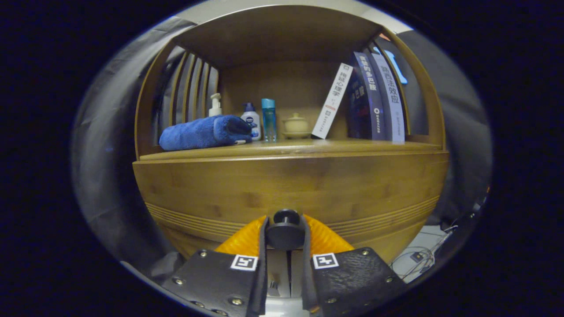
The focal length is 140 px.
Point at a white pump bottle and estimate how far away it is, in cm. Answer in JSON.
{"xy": [215, 105], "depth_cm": 37.1}
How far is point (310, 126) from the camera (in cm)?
46.5
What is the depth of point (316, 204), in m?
0.141
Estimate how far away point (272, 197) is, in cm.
14.4
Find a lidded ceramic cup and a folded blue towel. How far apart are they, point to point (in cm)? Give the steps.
Lidded ceramic cup: at (296, 125), depth ≈ 37.3 cm
Folded blue towel: at (202, 132), depth ≈ 19.4 cm
Difference in the image plane ≈ 17.0 cm
Depth difference = 37.3 - 19.4 = 17.9 cm
Straight-line distance = sqrt(difference in the image plane^2 + depth difference^2) = sqrt(17.0^2 + 17.9^2) = 24.7 cm
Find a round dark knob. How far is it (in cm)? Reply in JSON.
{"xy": [285, 229], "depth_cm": 11.0}
